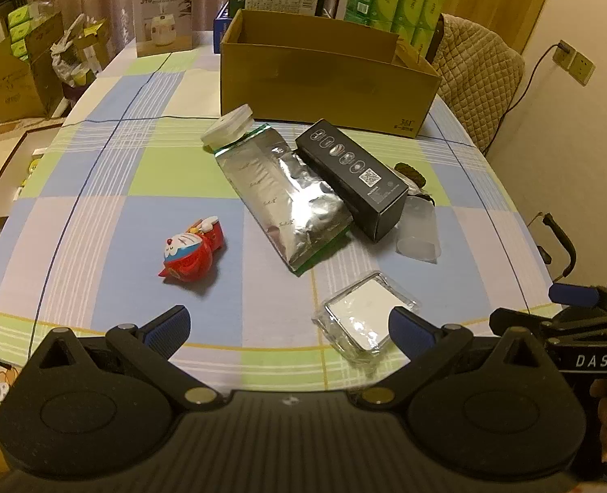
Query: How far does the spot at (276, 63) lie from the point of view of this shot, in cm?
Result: approximately 35.5 centimeters
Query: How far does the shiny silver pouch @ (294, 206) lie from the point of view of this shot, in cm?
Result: approximately 30.1 centimeters
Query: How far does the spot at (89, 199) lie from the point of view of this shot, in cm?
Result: approximately 30.4 centimeters
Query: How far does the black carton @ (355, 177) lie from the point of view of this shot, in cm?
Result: approximately 28.4 centimeters
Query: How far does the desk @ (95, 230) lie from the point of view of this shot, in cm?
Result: approximately 28.3 centimeters
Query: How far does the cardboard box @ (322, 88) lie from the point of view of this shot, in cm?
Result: approximately 39.6 centimeters
